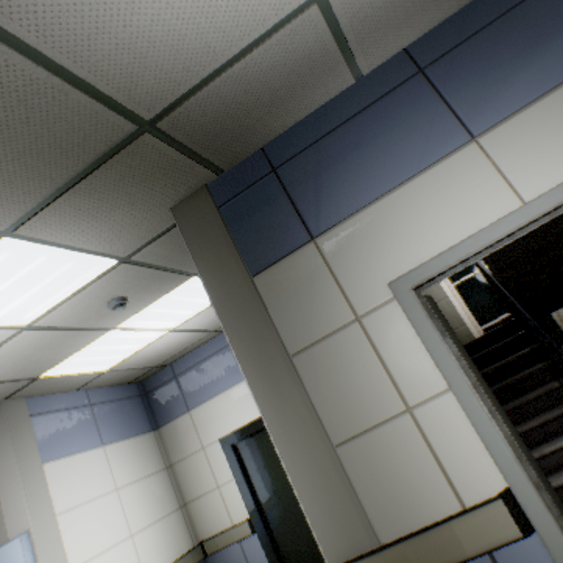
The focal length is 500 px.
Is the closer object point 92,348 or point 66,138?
point 66,138

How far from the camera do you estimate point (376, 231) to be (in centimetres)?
270

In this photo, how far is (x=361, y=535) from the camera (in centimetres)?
258

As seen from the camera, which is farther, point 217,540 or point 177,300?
point 217,540

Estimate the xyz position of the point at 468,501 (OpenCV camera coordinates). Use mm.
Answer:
(846, 979, 2452)

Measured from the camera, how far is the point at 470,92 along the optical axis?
259cm

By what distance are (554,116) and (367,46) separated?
3.28 feet

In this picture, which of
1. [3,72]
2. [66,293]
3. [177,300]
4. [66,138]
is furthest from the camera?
[177,300]

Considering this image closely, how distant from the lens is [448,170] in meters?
2.59

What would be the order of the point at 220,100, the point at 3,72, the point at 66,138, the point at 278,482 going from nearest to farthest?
the point at 3,72, the point at 66,138, the point at 220,100, the point at 278,482

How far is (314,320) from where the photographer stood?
9.13 ft

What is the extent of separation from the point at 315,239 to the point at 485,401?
46.0 inches

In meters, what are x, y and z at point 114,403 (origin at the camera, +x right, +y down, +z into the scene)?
(-2.15, 1.52, 6.58)

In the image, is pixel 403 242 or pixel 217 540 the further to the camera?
pixel 217 540

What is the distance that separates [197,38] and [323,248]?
1.31m

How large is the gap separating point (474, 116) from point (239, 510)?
5635 millimetres

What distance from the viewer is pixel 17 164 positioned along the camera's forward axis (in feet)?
7.10

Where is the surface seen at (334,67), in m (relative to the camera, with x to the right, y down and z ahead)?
(0.29, -1.17, 2.60)

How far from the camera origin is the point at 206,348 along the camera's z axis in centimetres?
694

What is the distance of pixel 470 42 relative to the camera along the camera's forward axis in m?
2.60

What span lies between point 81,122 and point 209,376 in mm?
5156

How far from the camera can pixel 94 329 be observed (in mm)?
4538

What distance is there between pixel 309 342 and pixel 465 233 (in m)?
0.99
